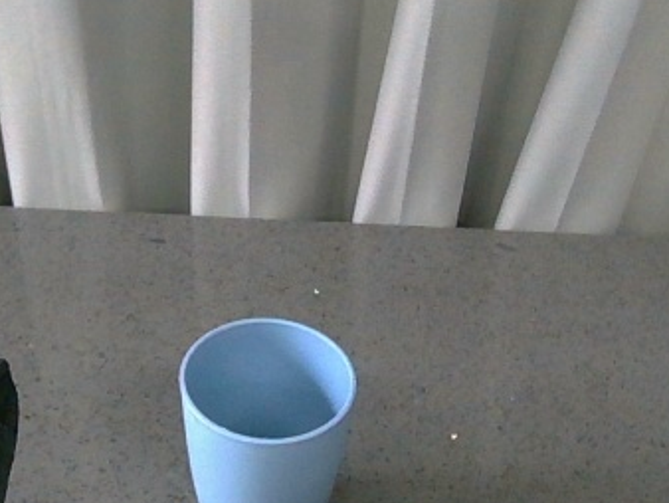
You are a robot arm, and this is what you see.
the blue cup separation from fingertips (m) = 0.29
